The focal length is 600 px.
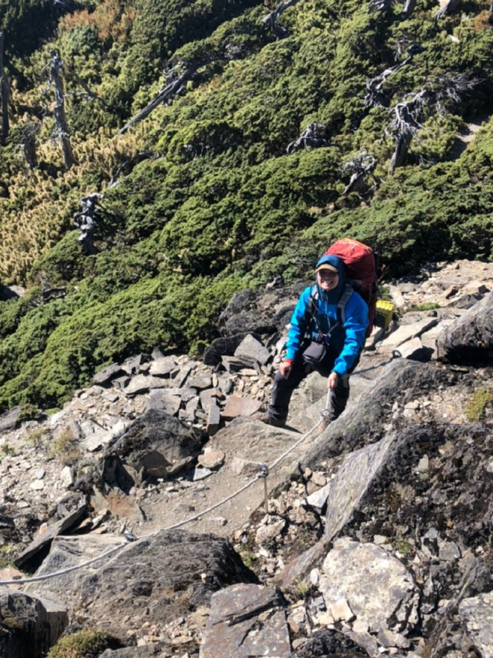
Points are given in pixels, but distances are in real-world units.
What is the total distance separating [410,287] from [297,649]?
23.1 feet

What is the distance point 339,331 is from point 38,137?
22789 millimetres

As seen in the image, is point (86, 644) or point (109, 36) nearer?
point (86, 644)

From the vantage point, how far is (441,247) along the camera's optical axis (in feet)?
35.6

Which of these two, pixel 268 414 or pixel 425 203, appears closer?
pixel 268 414

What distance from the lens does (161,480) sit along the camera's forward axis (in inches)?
295

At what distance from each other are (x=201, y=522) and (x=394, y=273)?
5.97 meters

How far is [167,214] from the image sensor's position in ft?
55.1

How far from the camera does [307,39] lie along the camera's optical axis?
2299cm

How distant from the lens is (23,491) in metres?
8.22

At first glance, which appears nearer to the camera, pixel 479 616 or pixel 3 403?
pixel 479 616

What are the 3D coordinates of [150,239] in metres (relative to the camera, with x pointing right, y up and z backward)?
(-2.48, 2.29, -15.63)

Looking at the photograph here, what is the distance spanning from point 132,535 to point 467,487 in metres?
3.73

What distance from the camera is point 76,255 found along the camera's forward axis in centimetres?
1628

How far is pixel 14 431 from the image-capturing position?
368 inches

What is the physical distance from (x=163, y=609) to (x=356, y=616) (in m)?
1.66

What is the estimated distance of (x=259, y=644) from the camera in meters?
4.07

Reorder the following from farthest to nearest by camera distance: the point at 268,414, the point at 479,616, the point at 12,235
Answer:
the point at 12,235 > the point at 268,414 > the point at 479,616

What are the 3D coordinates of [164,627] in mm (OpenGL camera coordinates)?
(-646, -2368, -4746)

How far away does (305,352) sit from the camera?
6.16 metres

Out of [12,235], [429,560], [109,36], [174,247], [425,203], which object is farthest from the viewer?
[109,36]

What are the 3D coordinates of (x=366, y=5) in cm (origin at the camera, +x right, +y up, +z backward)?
(478, 1281, -2409)

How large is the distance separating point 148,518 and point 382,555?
3550 millimetres
